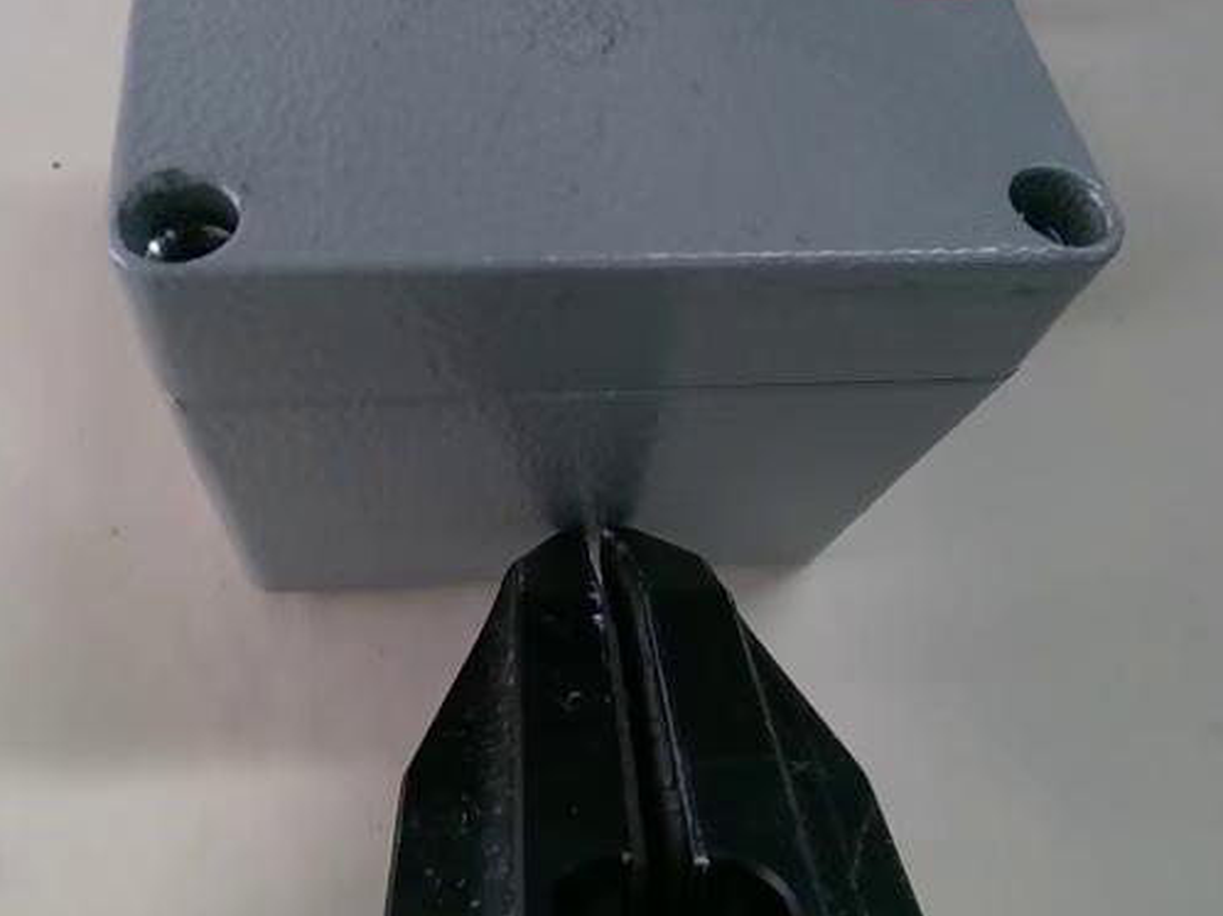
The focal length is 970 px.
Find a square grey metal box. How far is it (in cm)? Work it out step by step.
Pixel: (536, 214)
Edges: (114, 241), (1118, 241)
Apparent span = 1118 - 114 = 1004 px
Actual span ~ 6.8 cm
Distance from the camera = focal length * actual span / apparent span = 970 * 6.8 / 1004 = 6.6 cm
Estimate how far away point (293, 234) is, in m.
0.062
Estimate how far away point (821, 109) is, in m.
0.071
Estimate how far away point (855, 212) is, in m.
0.066
